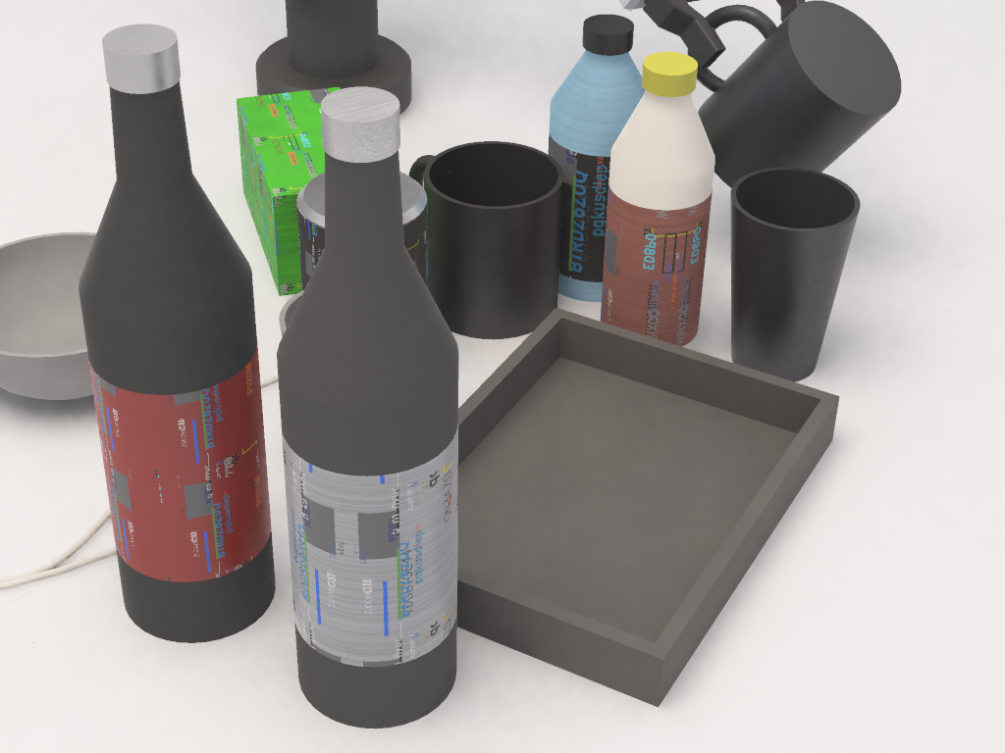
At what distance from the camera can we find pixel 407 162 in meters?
1.252

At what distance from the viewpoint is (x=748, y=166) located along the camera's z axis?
1085 mm

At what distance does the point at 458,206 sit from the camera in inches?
40.28

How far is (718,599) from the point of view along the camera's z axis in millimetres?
867

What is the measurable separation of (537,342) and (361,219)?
0.347 m

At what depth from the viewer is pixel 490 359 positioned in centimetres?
105.4

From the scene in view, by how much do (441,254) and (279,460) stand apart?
0.554 feet

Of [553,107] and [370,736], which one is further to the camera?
[553,107]

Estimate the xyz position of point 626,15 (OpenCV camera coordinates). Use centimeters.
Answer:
(10.4, -30.3, 146.7)

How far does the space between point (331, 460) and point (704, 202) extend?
0.353 metres

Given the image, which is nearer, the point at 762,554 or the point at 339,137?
the point at 339,137

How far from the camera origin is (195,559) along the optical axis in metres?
0.823

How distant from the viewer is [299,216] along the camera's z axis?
987mm

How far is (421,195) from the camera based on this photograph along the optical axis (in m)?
0.995

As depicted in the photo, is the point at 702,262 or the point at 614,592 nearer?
the point at 614,592

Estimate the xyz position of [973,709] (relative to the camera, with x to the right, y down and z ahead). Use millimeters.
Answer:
(222, 158, 828)

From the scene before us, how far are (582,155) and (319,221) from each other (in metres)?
0.175
